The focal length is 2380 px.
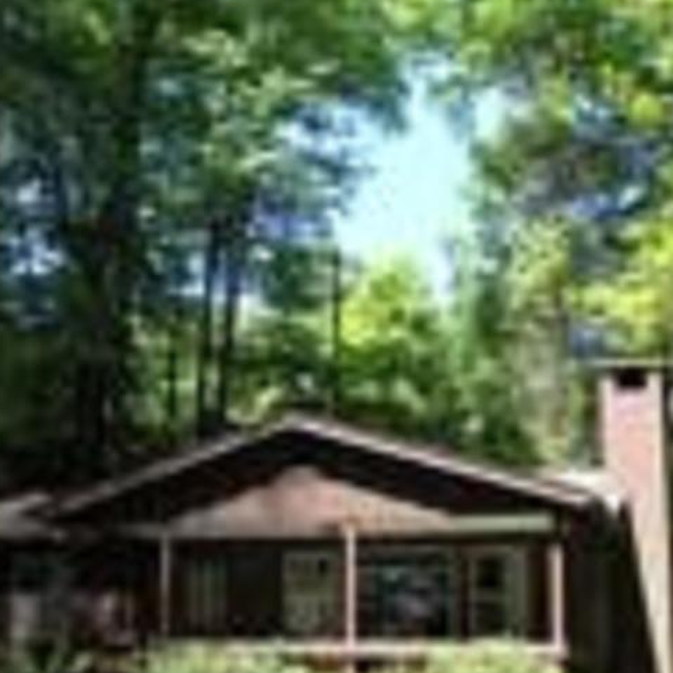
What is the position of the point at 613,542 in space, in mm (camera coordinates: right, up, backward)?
(3908, -2904, -33483)

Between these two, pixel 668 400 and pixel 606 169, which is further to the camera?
pixel 606 169

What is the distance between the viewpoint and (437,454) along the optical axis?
3046 centimetres

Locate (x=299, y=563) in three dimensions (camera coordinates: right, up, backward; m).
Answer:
(-0.51, -3.13, -32.67)

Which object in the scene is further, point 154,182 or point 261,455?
point 154,182

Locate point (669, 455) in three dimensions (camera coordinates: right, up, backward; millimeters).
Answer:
(4709, -1688, -33625)

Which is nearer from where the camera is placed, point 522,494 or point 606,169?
point 522,494

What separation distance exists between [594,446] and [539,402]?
1.92 m

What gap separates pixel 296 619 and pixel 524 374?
1664 cm

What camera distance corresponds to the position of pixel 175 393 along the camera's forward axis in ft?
165

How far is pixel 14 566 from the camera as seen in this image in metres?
36.1

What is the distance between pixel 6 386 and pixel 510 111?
10.4m

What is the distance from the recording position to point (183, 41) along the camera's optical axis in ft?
150

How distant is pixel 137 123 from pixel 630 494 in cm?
1543

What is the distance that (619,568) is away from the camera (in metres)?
33.8

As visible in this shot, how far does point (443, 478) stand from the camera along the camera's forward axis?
3078cm

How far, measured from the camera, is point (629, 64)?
39.0 meters

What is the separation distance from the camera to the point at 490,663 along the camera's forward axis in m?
27.3

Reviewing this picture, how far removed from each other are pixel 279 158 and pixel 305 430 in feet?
48.5

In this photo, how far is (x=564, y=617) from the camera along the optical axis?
3035 cm

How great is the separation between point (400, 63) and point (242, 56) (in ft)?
13.1
